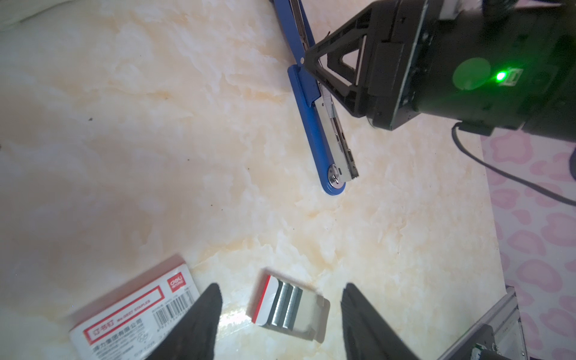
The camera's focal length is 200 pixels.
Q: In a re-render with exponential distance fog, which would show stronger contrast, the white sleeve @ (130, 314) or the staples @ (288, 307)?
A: The white sleeve.
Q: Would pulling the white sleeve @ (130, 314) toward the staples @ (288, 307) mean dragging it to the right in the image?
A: Yes.
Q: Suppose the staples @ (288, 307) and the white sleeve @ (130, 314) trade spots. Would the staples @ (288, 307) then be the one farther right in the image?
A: No.
